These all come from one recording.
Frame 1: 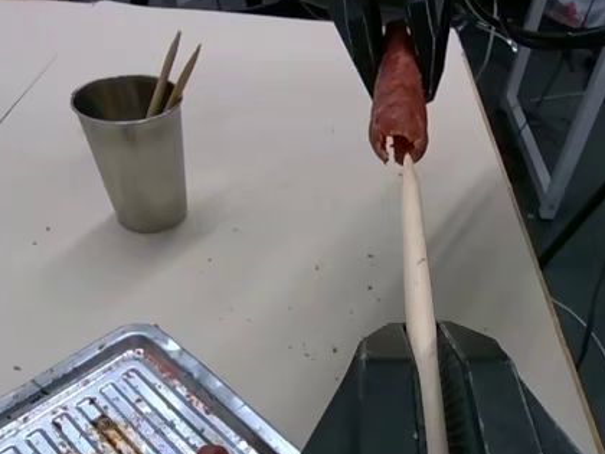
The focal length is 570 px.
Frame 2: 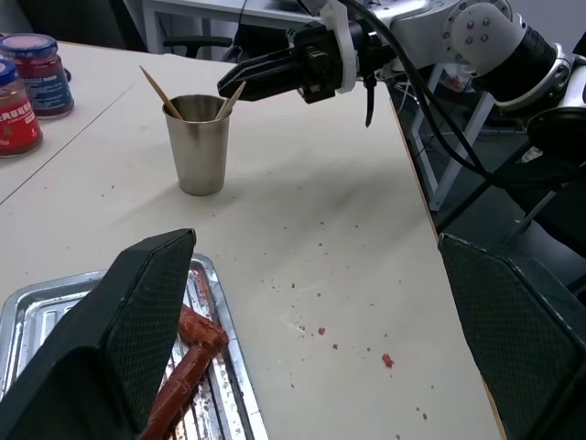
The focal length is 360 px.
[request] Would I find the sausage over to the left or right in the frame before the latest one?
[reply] Right.
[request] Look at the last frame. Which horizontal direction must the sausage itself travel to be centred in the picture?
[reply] Right.
